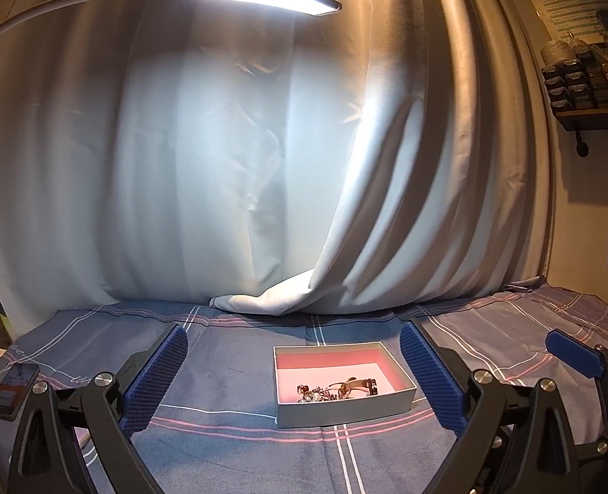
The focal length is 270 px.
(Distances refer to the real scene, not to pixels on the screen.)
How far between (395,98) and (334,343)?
0.491m

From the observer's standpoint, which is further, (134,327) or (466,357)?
(134,327)

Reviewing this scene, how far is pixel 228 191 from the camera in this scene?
0.548m

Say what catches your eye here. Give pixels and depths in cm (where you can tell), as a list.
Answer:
- pink-lined box [342,415]: 30.6 cm
- jewelry [335,389]: 39.0 cm
- phone [12,390]
- pale curtain [207,170]: 50.4 cm

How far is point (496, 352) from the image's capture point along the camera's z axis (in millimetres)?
421

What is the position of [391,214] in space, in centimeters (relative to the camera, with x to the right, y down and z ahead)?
(17.2, -6.3, 50.1)

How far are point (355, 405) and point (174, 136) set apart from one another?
556 millimetres

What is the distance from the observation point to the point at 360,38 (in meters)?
0.452

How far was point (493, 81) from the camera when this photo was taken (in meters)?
0.552

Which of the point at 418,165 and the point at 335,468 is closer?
the point at 335,468

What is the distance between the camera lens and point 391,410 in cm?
31.8

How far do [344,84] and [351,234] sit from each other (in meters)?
0.311

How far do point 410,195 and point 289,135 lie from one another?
0.916 feet

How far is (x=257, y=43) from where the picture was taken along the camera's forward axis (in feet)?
1.489

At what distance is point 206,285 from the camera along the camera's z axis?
64.3cm

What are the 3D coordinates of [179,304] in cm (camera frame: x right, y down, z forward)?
(-34.0, 15.9, 66.4)

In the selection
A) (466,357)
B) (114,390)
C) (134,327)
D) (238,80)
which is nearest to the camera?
(114,390)

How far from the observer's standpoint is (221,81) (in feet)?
1.467
